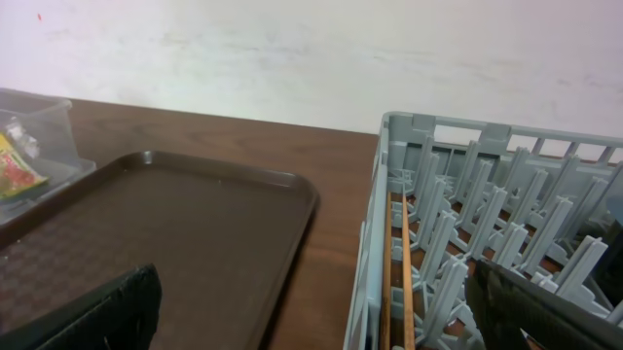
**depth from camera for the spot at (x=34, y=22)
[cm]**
62.5 centimetres.

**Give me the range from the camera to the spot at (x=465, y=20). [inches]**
19.3 inches.

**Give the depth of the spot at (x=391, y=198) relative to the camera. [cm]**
41.2 centimetres.

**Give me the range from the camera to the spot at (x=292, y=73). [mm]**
577 millimetres.

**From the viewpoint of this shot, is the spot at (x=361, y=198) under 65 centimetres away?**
Yes.

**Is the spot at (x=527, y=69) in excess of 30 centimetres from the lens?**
Yes.

